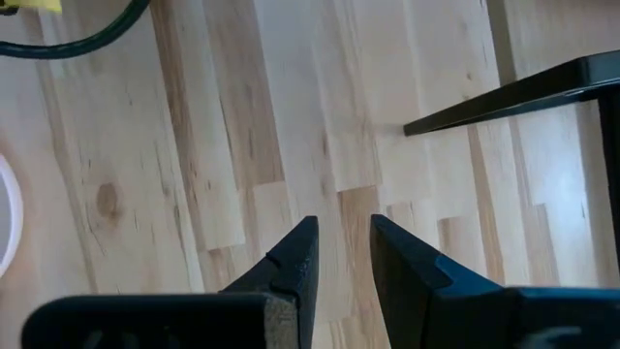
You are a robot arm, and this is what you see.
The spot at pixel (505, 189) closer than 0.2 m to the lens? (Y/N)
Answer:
N
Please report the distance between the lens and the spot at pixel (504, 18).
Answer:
approx. 0.147 m
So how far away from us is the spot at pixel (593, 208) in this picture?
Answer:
approx. 0.315 m
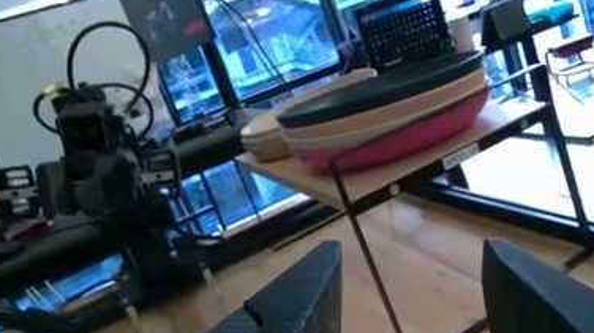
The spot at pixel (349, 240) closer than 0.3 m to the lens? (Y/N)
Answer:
N
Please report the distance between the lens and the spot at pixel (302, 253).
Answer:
approx. 0.699 m
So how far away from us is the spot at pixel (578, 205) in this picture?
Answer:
approx. 0.430 m
